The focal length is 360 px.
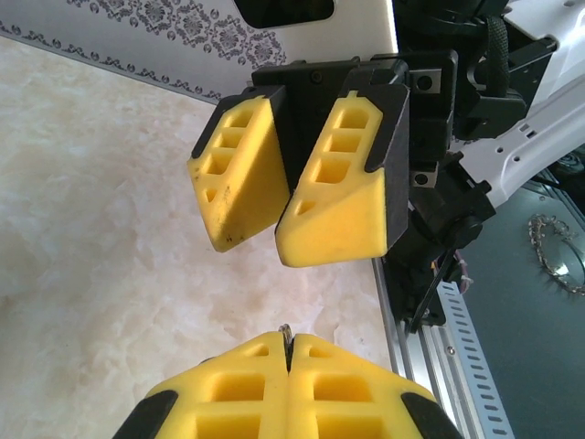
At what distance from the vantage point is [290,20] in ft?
0.480

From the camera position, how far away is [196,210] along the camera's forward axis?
41.9cm

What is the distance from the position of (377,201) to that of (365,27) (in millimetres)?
80

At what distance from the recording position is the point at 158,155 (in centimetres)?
45.7

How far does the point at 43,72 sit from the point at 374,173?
549 mm

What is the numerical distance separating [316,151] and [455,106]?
0.502ft

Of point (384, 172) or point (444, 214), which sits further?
point (444, 214)

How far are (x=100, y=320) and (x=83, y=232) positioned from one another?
9.6 centimetres

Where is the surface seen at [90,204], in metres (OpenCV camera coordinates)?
(-0.205, -0.019, 0.374)

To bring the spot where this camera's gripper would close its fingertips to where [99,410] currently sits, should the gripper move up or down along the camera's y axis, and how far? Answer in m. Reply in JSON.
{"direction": "down", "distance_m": 0.104}

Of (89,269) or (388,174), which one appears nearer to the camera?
(388,174)

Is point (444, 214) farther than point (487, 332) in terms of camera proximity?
No

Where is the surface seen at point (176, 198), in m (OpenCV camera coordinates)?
(-0.128, -0.029, 0.421)

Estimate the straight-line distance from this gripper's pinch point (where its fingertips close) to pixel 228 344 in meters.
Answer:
0.254

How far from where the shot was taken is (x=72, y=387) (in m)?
0.266

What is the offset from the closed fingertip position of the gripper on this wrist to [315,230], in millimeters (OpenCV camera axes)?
(8, -32, 16)

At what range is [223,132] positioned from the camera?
0.477 feet

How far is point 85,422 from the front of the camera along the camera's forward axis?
0.255m

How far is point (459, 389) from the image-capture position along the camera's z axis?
383 mm

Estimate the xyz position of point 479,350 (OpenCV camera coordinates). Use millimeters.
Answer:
(232, 154, 429)

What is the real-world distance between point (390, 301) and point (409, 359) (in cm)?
6.9

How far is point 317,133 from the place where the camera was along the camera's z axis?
0.171m

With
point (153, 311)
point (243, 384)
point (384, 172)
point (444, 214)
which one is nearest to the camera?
point (243, 384)

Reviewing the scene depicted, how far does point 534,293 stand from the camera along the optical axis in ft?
1.781

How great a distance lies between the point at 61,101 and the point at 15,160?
0.401 feet

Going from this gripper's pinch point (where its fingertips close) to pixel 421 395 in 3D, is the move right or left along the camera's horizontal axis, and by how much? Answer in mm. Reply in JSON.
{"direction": "right", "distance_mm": 23}

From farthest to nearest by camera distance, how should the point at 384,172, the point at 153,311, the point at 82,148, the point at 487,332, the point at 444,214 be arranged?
the point at 487,332 → the point at 82,148 → the point at 444,214 → the point at 153,311 → the point at 384,172
